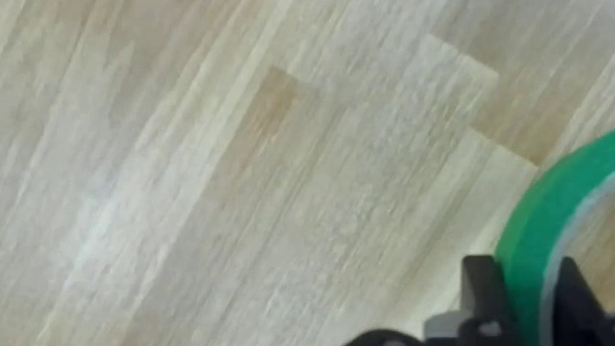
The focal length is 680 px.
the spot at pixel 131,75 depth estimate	23.9 cm.
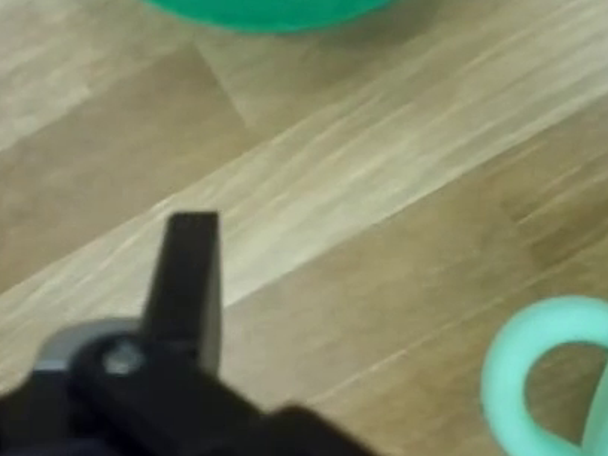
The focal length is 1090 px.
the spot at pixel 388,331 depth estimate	24.3 cm.
